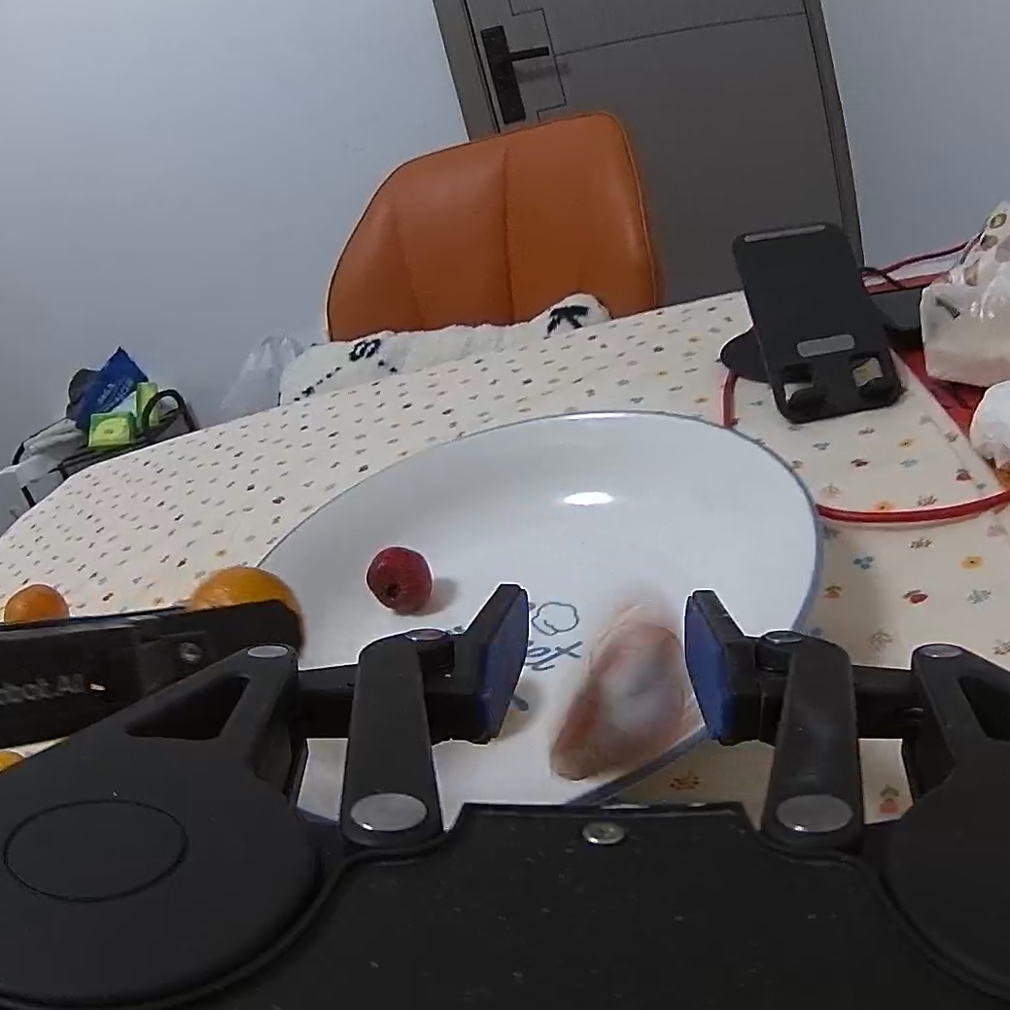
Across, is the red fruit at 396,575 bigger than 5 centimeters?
no
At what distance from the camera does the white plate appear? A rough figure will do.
about 29 centimeters
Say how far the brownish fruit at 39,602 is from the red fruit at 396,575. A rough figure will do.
about 23 centimeters
